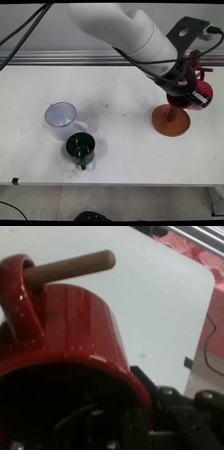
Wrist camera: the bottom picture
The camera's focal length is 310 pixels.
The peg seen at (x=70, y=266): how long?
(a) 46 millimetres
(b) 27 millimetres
a
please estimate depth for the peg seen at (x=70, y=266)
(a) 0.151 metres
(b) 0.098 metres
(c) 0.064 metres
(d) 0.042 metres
a
